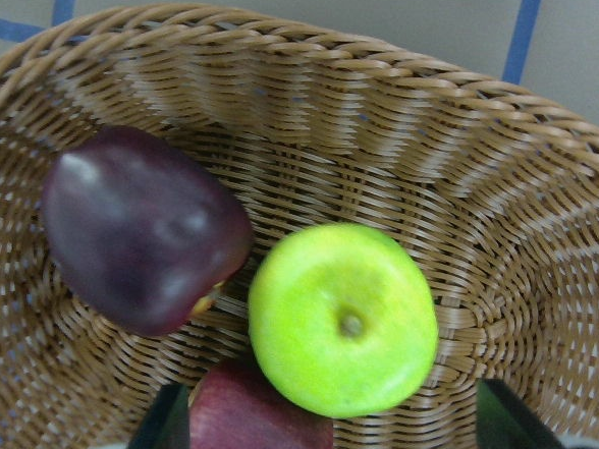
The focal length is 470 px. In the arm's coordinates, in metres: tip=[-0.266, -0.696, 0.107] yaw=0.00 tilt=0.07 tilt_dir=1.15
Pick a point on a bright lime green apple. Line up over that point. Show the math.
Bright lime green apple: pixel (343, 319)
Spot straight below the gripper: (312, 320)
Error right in the picture ~ 0.009 m
Error up in the picture ~ 0.016 m
Picture right, in the arm's axes = (cos(yaw), sin(yaw)) = (cos(0.00), sin(0.00)) = (1.000, 0.000)
Picture up, in the arm's axes = (-sin(yaw), cos(yaw)) = (0.000, 1.000)
Move = error right * picture right + error up * picture up = 0.009 * (1.000, 0.000) + 0.016 * (0.000, 1.000) = (0.009, 0.016) m
Goal = tip + move = (-0.266, -0.696) + (0.009, 0.016) = (-0.257, -0.680) m
Distance to move = sqrt(0.009**2 + 0.016**2) = 0.018 m
Lined up before moving (within 0.02 m)? 0.018 < 0.02, so yes
